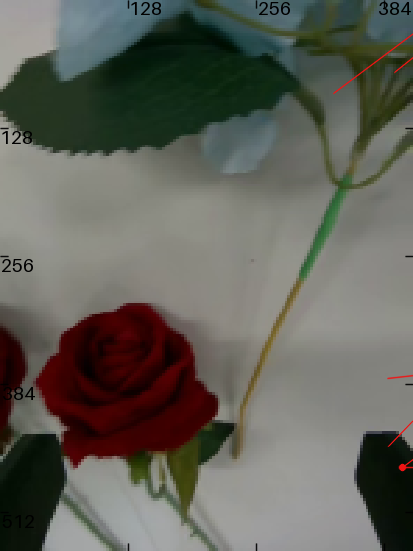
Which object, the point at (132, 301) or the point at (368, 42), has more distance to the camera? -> the point at (132, 301)
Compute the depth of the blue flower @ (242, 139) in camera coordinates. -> 14.8 cm
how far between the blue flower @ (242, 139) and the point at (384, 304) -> 11.0 cm
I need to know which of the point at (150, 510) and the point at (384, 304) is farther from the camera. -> the point at (150, 510)
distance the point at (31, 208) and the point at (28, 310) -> 6.5 cm
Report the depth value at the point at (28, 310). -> 20.5 cm
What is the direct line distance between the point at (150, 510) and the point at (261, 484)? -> 10.1 cm
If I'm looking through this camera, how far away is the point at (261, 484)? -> 24.8 cm
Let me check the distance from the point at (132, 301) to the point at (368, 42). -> 16.0 cm
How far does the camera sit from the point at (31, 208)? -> 17.6 cm
